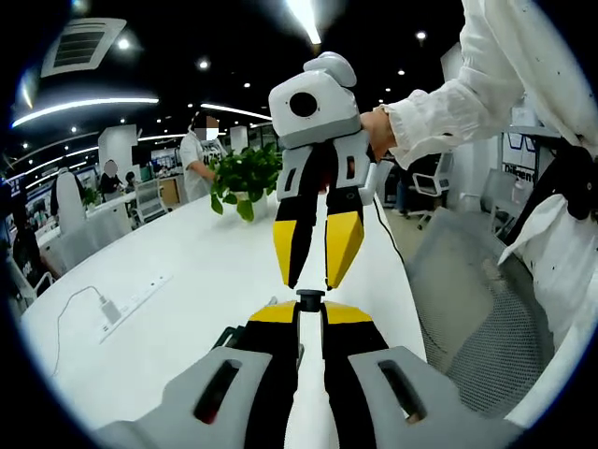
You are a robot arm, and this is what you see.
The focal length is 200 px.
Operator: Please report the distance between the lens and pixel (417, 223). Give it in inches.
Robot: 90.1in
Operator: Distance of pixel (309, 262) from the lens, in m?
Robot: 0.489m
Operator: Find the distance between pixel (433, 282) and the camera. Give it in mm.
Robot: 303mm
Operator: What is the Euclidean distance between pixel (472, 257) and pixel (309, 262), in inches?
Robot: 14.6in
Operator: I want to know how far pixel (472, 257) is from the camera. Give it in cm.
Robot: 23.5cm
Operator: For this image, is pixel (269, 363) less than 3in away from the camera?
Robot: yes
